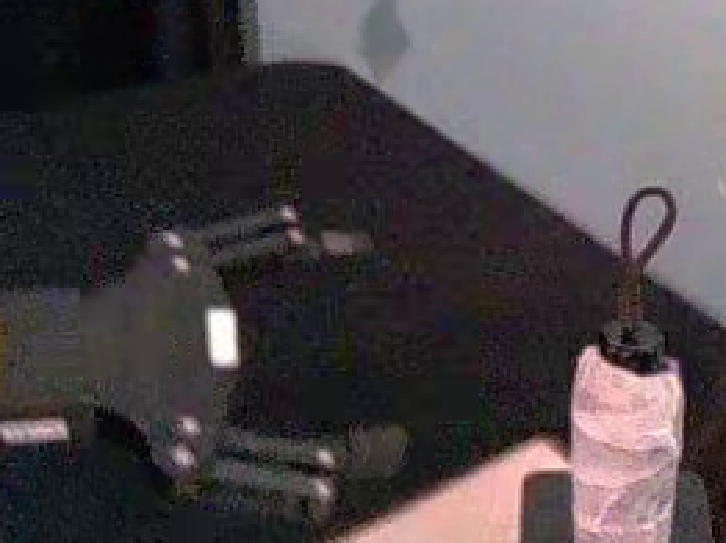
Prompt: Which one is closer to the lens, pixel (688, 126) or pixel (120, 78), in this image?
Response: Pixel (688, 126).

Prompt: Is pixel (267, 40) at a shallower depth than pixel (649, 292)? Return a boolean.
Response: False

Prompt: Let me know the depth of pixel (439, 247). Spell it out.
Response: Six hundred fifty-six millimetres.

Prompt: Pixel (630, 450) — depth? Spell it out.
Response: One hundred twenty-nine millimetres.

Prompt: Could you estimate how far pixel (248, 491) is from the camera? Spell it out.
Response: Three hundred forty-seven millimetres.

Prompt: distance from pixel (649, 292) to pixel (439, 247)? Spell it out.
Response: One hundred twenty-seven millimetres.

